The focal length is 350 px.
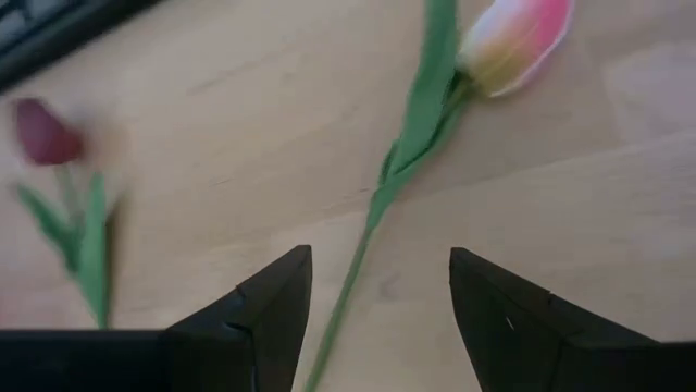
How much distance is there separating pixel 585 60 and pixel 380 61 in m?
0.09

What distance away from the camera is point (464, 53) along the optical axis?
0.428 feet

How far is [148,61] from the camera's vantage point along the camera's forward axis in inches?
8.91

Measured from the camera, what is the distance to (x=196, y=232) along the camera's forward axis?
0.717 feet

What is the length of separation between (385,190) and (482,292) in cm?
7.8

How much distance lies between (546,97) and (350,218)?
10.5 centimetres

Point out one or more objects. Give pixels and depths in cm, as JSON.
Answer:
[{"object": "pink bud", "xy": [516, 39], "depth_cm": 12.8}, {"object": "dark maroon tulip", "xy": [46, 133], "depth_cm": 23.1}]

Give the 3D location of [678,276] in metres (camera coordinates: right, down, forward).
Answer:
(0.130, 0.030, 0.137)

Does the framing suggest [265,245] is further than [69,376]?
Yes

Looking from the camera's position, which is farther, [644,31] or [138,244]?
[138,244]

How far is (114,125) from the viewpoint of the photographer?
0.24 metres

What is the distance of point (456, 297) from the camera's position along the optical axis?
0.10 metres

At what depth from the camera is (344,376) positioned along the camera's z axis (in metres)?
0.19

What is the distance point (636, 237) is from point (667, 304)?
0.03 meters

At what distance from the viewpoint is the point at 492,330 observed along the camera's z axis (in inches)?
3.12

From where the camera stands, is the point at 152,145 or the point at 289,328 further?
the point at 152,145

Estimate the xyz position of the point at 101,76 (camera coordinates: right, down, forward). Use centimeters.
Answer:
(-17.0, -8.5, 24.1)

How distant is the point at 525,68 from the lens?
5.22 inches
